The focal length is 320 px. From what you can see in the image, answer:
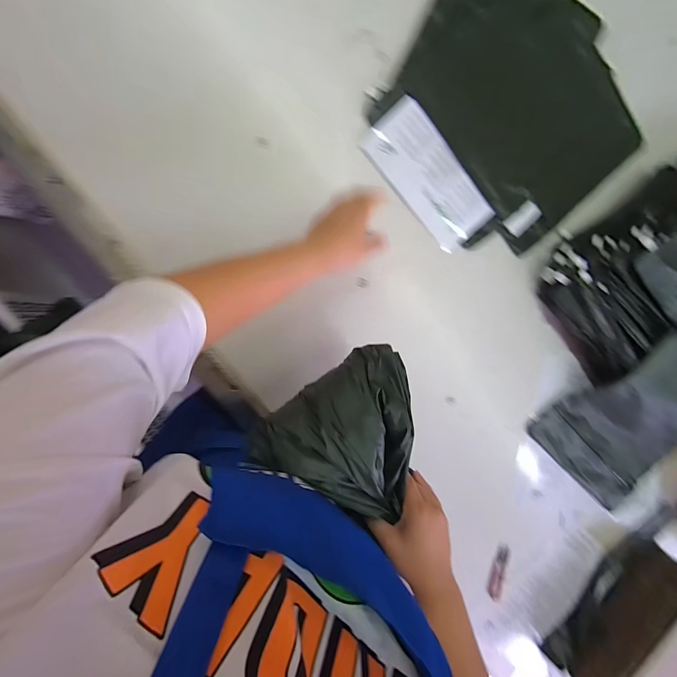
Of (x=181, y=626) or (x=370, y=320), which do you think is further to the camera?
(x=370, y=320)

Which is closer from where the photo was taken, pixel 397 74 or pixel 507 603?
pixel 397 74

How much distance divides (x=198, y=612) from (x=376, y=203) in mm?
398

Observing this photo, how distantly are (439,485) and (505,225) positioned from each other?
0.475 metres

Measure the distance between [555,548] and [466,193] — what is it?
27.39 inches

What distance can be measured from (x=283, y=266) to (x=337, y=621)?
0.327m

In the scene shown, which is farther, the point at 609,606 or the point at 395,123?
the point at 609,606

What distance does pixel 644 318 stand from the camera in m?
0.517

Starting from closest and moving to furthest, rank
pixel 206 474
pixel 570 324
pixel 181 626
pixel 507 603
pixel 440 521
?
pixel 181 626, pixel 206 474, pixel 440 521, pixel 570 324, pixel 507 603

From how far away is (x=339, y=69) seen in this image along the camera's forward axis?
482mm

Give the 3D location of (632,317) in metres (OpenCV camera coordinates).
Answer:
(0.473, -0.033, 0.513)

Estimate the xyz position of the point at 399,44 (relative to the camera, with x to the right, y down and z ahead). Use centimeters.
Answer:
(9.0, -43.0, 46.7)

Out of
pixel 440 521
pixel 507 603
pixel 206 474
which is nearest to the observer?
pixel 206 474

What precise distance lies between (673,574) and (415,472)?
625 millimetres

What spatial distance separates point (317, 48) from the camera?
47.7 cm

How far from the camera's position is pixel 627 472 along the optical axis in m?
0.647

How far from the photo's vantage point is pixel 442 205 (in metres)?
0.502

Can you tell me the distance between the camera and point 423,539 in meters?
0.366

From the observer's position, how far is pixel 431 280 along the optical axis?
0.534 metres

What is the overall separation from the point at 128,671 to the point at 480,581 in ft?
2.266

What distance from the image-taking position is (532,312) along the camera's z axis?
557 mm

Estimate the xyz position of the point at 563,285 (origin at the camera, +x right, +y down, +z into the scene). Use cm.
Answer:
(36.4, -8.6, 51.7)

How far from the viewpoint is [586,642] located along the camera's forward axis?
640 millimetres
